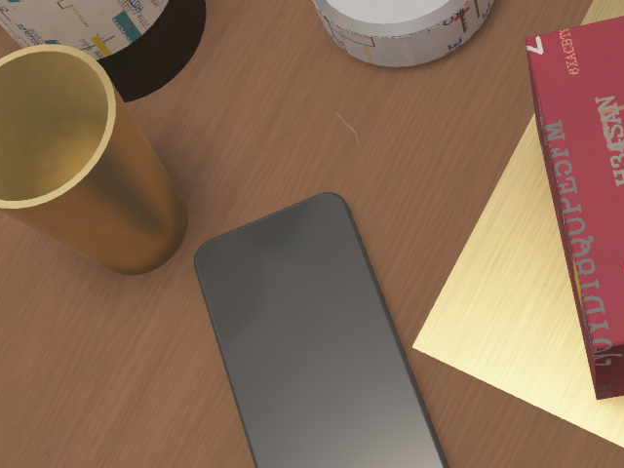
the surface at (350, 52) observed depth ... 50 centimetres
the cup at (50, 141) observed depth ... 47 centimetres
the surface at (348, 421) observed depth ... 44 centimetres
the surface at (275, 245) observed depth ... 47 centimetres
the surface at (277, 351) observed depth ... 46 centimetres
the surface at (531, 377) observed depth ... 43 centimetres
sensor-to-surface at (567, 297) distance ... 44 centimetres
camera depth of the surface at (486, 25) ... 50 centimetres
